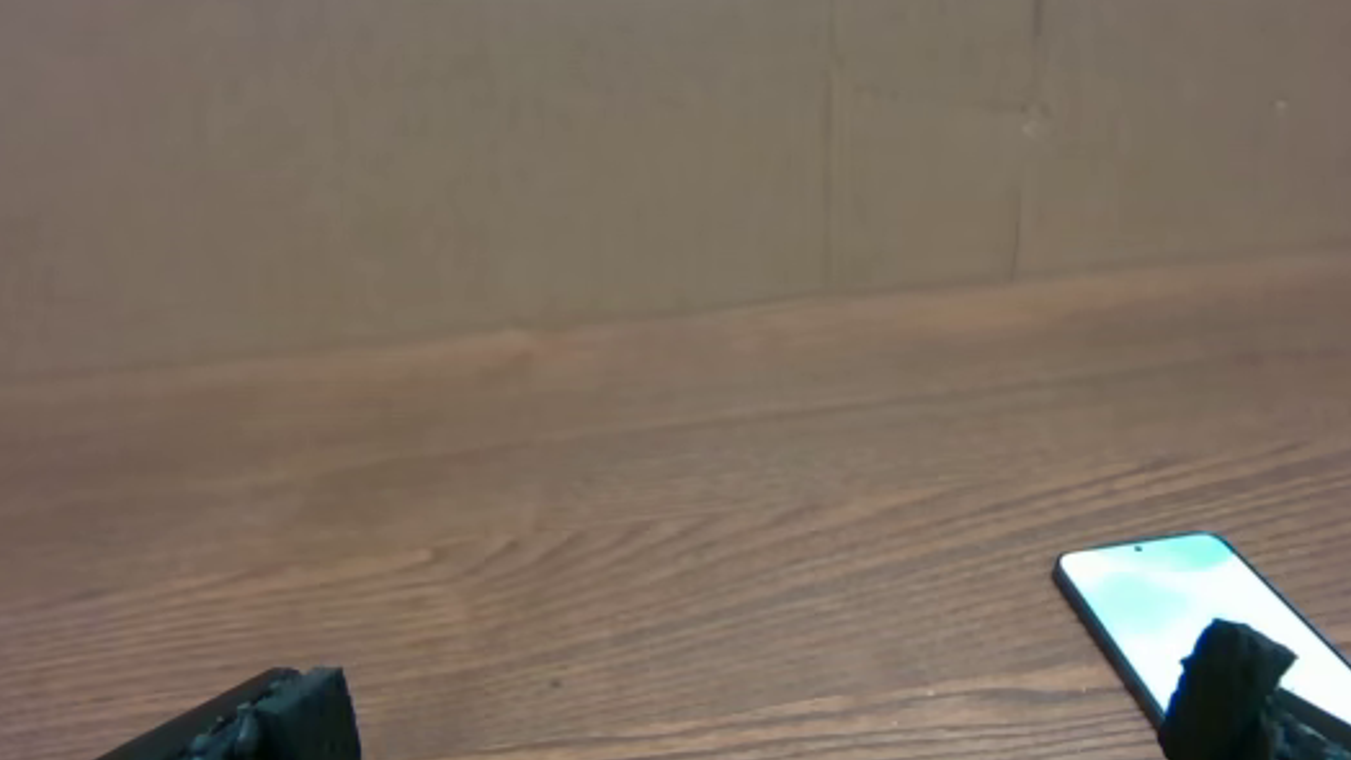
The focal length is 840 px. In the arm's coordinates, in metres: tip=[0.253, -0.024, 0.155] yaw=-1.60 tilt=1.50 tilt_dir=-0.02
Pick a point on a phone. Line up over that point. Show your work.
Phone: at (1166, 601)
Going straight down, the gripper lands: below the image
Offset right in the image ≈ 0.164 m
Offset up in the image ≈ 0.184 m
Image right, in the arm's axes = (cos(yaw), sin(yaw)) = (cos(-1.60), sin(-1.60)) = (-0.029, -1.000)
Image up, in the arm's axes = (-sin(yaw), cos(yaw)) = (1.000, -0.029)
Move = offset right * image right + offset up * image up = 0.164 * (-0.029, -1.000) + 0.184 * (1.000, -0.029) = (0.179, -0.169) m
New position = tip + move = (0.253, -0.024) + (0.179, -0.169) = (0.432, -0.193) m
Distance to move = sqrt(0.179^2 + (-0.169)^2) = 0.246 m
Already lined up (within 0.02 m)? 0.246 >= 0.02, so no
